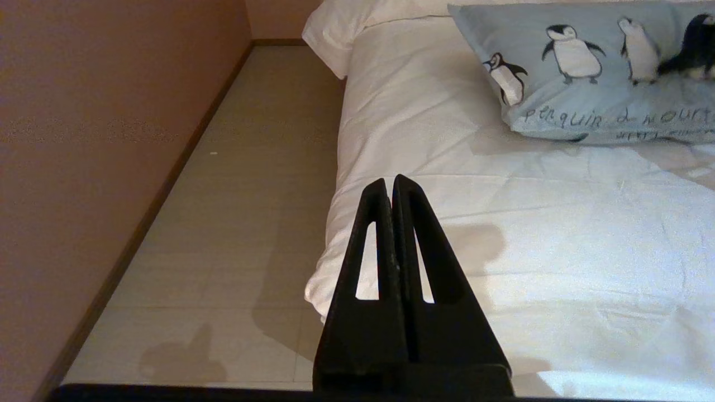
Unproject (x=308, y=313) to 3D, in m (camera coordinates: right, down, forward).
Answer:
(-0.136, 0.296, 1.000)

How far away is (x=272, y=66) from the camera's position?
201.7 cm

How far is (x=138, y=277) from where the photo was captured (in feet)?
3.56

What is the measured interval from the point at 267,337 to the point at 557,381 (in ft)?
2.47

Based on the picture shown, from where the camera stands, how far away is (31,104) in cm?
79.8

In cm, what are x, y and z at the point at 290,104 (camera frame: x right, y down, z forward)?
(-32.3, -48.3, 173.0)

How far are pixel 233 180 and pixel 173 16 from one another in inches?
26.00

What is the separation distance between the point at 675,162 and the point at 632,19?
0.22m

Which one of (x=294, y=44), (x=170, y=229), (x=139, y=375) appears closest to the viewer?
(x=139, y=375)

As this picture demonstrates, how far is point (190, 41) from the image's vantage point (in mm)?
1500

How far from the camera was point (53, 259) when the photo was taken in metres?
0.86

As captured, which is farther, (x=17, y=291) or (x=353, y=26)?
(x=353, y=26)

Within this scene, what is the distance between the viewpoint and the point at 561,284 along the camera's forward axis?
39.7cm

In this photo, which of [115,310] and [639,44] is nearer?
[639,44]

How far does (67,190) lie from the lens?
89.4cm

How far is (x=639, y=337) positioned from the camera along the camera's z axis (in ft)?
1.21

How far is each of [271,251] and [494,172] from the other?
812 millimetres

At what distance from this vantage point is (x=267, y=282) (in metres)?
1.06

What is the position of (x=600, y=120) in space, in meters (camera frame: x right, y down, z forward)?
(0.329, -0.116, 0.488)

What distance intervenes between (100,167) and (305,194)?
2.017 ft

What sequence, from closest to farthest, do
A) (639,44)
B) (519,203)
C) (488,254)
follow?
(488,254), (519,203), (639,44)

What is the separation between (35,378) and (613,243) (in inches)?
45.65

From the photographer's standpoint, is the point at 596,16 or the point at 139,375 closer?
the point at 596,16
